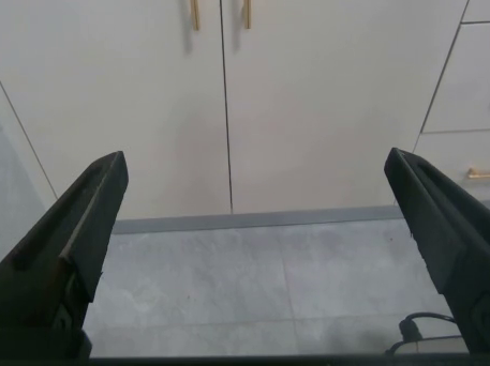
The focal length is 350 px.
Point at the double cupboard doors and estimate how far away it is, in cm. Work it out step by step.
Pixel: (321, 98)
Endpoints: (10, 99), (430, 99)
Apparent span = 430 - 10 = 420 px
True span ≈ 81.1 cm
Depth = focal length × true span / apparent span = 350 × 81.1 / 420 = 67.6 cm
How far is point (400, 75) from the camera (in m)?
0.65
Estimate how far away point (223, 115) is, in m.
0.69
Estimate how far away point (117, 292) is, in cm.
85.8
